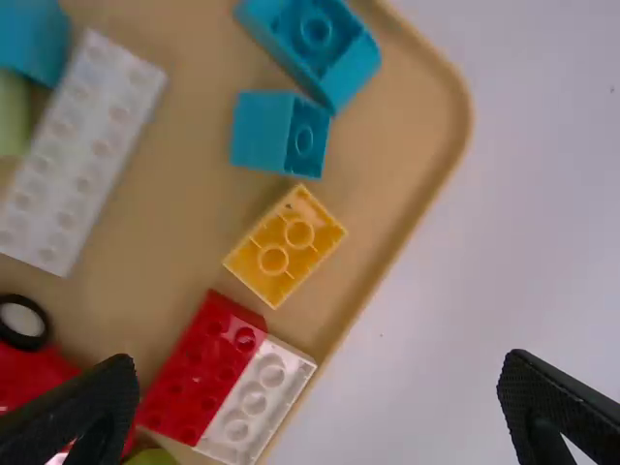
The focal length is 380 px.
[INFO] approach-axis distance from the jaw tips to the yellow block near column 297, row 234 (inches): 3.2
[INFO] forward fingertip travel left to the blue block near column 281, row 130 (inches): 3.3
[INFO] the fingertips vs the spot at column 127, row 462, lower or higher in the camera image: higher
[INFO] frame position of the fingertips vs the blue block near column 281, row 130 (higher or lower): lower
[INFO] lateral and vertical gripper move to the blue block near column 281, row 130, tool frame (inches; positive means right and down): [-0.6, -1.7]
